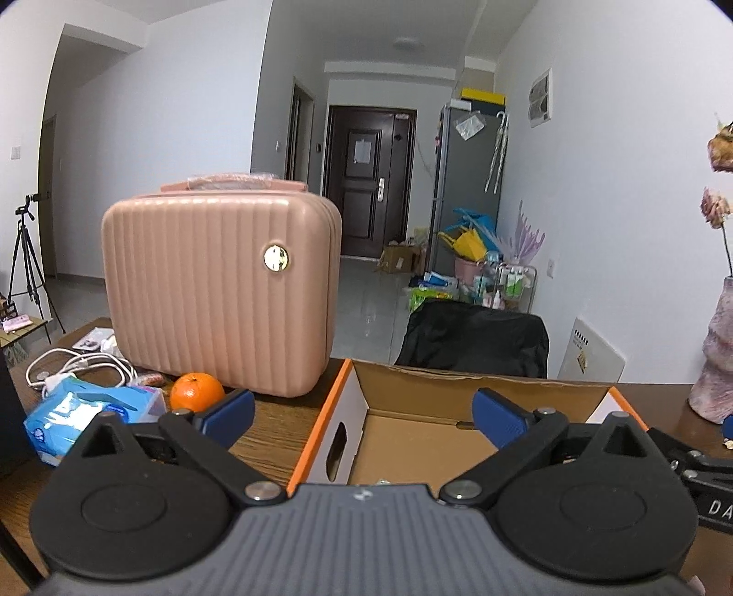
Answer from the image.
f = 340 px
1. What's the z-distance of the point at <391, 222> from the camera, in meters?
4.57 m
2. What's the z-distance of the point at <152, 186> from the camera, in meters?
2.45 m
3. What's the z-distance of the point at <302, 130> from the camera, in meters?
3.50 m
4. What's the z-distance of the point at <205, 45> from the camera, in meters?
2.00 m
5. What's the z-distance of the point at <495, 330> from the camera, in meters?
1.11 m
